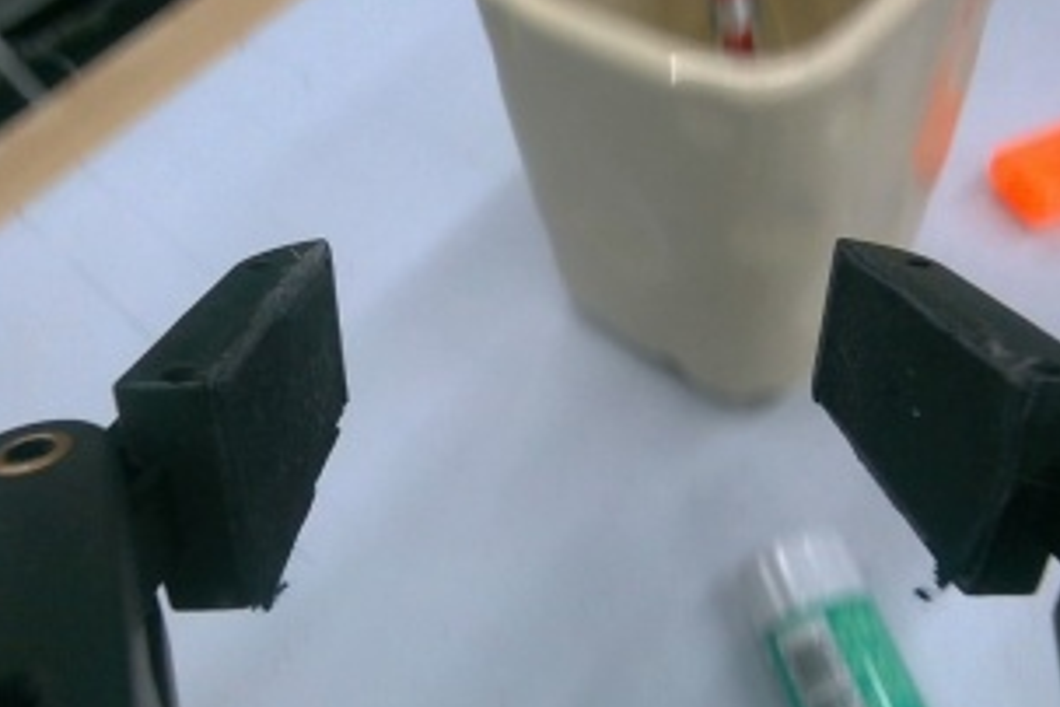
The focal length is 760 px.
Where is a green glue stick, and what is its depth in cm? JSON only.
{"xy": [837, 663], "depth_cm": 14.5}
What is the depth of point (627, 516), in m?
0.194
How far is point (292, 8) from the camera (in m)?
0.353
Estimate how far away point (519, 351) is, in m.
0.227
